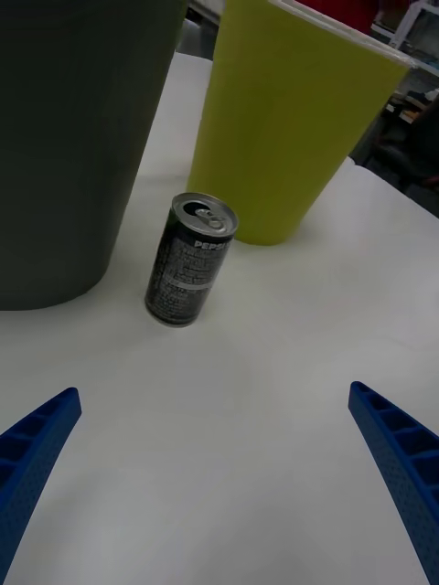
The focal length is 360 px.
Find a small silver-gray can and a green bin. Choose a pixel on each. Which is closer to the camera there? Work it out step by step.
Small silver-gray can: pixel (191, 260), depth ~ 26.7 cm
Green bin: pixel (293, 120), depth ~ 33.3 cm
Compare the depths: 26.7 < 33.3
Closer: small silver-gray can
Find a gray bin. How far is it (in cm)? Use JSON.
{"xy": [74, 138], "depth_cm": 19.2}
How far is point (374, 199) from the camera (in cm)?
70.7
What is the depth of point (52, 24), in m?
0.147
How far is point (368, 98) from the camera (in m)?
0.326
